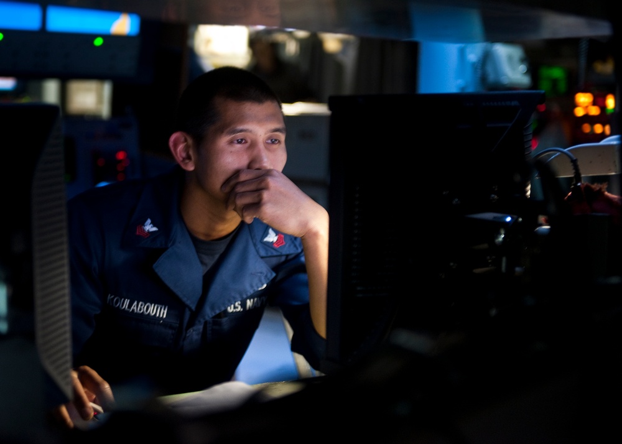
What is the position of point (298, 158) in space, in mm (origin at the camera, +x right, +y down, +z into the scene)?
(-61, -317, 3402)

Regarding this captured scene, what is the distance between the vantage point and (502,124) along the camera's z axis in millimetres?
1003

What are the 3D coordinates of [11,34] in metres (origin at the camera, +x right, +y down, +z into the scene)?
(-1.08, -0.67, 2.44)

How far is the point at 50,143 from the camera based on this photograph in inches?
24.6

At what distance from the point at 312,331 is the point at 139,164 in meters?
2.00

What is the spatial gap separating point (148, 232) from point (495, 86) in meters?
2.87

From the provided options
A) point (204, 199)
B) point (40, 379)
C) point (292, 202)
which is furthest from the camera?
point (204, 199)

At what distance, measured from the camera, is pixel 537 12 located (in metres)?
1.16

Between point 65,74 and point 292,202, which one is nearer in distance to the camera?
point 292,202

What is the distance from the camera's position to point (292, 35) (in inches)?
215

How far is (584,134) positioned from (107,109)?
431 cm

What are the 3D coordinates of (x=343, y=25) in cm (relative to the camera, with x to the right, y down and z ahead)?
(7, -45, 156)

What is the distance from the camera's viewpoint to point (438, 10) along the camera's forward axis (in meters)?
1.22

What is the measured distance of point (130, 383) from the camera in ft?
4.84

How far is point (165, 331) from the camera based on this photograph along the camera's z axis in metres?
1.46

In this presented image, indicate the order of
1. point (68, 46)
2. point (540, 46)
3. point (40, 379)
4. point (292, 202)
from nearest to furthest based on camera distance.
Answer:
point (40, 379) → point (292, 202) → point (68, 46) → point (540, 46)

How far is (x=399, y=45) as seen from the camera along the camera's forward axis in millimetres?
3557

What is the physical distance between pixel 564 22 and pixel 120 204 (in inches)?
38.6

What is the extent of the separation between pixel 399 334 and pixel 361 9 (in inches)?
29.5

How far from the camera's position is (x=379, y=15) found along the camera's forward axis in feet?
4.55

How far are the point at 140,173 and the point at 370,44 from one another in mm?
1496

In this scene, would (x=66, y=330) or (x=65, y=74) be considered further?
(x=65, y=74)

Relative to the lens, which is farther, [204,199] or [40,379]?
[204,199]
